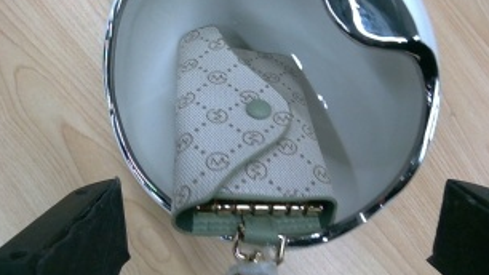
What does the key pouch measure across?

The physical width of the key pouch comes out to 5.9 centimetres.

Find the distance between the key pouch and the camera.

From the viewpoint of this photo, the key pouch is 13.0 centimetres away.

